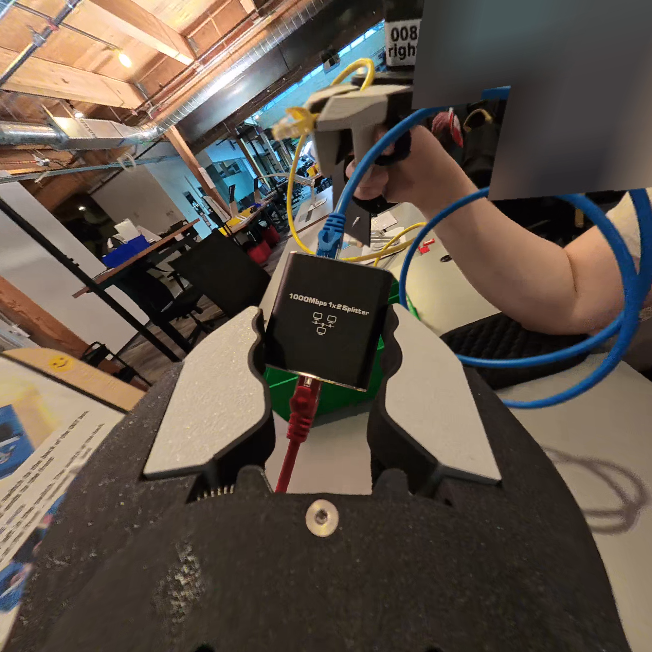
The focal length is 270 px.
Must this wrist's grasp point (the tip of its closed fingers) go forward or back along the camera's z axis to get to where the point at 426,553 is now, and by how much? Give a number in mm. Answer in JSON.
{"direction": "back", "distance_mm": 98}

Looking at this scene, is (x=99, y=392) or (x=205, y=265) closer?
(x=99, y=392)

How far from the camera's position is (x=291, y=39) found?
4.746 meters

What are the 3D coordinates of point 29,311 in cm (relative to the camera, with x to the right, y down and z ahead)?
(-241.6, -12.0, 222.8)

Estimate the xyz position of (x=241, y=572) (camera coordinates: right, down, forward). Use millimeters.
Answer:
(-13, 39, 43)

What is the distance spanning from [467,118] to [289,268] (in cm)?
142.9

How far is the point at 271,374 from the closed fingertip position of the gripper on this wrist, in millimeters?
401

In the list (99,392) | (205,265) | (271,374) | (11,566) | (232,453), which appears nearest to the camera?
(232,453)

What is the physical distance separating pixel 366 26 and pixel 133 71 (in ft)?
13.414

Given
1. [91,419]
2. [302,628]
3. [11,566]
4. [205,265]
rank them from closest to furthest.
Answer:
[302,628] < [11,566] < [91,419] < [205,265]

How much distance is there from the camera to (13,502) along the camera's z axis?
255 mm

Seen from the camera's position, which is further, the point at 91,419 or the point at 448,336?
the point at 448,336

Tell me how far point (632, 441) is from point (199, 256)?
163.1cm

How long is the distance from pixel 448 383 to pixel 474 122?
1.454m

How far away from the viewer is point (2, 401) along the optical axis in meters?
0.291

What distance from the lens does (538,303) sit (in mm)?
336

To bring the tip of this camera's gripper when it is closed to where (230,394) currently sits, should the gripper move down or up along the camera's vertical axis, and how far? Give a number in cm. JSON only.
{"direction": "down", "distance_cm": 2.8}

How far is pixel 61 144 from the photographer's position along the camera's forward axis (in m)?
3.563

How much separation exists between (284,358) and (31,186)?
757.3 cm

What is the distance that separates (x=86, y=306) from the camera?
4.563 metres

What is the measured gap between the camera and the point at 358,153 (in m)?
0.209

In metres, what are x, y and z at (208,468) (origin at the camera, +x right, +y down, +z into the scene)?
(-0.026, 0.032, 0.061)

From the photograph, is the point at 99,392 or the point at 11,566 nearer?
the point at 11,566

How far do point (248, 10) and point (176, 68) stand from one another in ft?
5.413

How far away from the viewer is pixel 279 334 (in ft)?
0.419

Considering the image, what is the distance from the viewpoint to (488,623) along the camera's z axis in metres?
0.039

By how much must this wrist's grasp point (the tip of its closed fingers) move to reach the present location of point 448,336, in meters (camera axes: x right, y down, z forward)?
(0.203, 0.026, 0.306)
